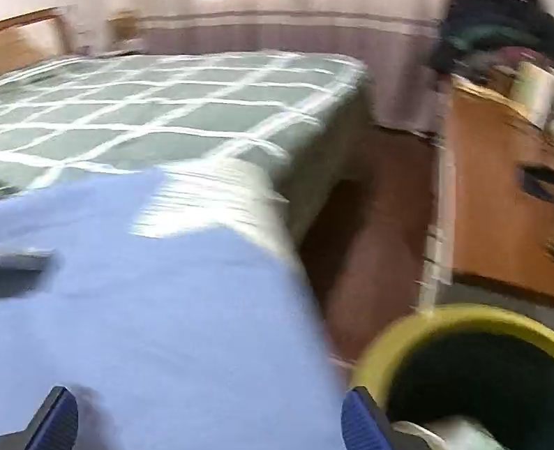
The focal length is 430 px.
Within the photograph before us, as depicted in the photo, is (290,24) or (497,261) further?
(290,24)

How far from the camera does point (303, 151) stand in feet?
3.939

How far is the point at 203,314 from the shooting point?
27.1 cm

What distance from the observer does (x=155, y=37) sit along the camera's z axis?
126.05 inches

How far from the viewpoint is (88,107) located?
1500 millimetres

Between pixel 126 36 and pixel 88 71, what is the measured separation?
4.073ft

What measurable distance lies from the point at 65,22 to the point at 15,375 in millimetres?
3372

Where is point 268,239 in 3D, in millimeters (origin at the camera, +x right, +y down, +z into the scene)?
(-7, 12, 347)

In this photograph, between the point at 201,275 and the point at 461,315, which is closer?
the point at 201,275

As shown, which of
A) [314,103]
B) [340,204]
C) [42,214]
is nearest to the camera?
[42,214]

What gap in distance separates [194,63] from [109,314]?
6.802ft

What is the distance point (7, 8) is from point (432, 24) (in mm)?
2816

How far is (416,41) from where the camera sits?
8.361ft

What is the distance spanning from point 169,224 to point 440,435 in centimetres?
30.9

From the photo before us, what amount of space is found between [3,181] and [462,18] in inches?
93.77

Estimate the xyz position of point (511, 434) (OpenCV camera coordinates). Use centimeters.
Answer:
(24.4, 19.3, 34.3)

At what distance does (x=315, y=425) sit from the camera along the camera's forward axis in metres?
0.204

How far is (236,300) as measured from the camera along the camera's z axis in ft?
0.930

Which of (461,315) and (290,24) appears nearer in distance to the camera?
(461,315)

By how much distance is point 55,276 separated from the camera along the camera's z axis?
0.300 m

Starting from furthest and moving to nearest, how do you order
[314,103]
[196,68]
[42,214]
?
[196,68], [314,103], [42,214]

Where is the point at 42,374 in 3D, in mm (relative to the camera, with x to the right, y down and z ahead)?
(-142, 89, 221)

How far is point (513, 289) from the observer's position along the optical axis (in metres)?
0.582
